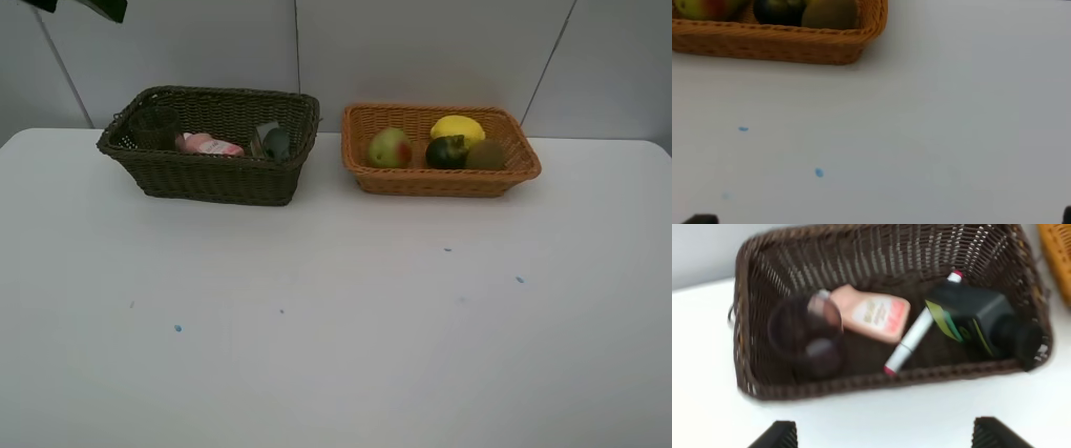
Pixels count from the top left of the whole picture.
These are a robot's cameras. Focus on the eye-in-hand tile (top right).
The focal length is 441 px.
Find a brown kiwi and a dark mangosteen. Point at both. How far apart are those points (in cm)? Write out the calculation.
Brown kiwi: at (829, 10), depth ≈ 55.5 cm
Dark mangosteen: at (781, 2), depth ≈ 55.7 cm
Gap in the image plane ≈ 6.1 cm
Depth gap = 55.7 - 55.5 = 0.2 cm
Distance = √(gap in the image plane² + depth gap²) = √(6.1² + 0.2²) = 6.1 cm
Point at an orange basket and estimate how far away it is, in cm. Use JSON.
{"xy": [759, 44], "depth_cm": 54.5}
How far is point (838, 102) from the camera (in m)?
0.545
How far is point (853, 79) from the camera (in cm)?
57.6
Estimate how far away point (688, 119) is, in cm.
51.5
